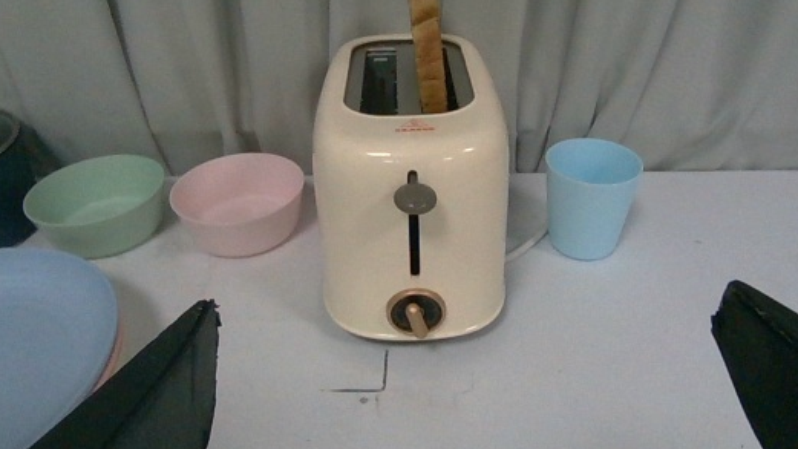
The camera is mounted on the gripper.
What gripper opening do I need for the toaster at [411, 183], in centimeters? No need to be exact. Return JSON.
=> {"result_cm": 12}
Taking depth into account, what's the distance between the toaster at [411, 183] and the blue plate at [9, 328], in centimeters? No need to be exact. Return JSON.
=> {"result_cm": 32}
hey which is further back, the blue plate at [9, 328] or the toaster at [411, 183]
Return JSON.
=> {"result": "blue plate"}
